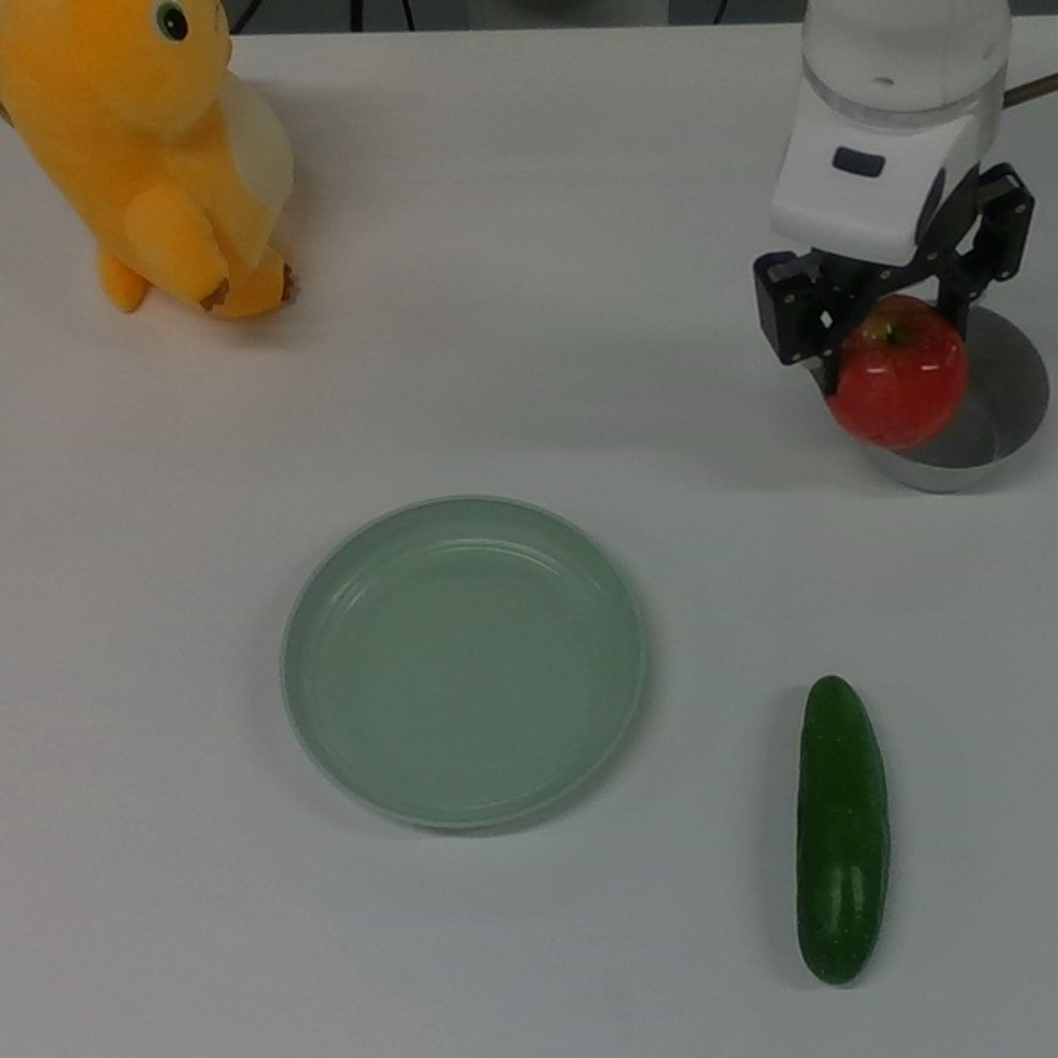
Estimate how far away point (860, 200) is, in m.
0.665
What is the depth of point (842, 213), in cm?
66.7
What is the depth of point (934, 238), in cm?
74.5
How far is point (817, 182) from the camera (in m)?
0.670
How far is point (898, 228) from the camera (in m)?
0.662
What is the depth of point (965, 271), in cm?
81.1
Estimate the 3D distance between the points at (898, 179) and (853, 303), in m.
0.135
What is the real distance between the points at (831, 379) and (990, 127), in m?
0.189
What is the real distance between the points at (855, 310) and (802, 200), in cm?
13.8
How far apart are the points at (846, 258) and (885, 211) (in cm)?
11.3
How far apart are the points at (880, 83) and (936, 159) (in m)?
0.039
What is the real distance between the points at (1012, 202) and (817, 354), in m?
0.122
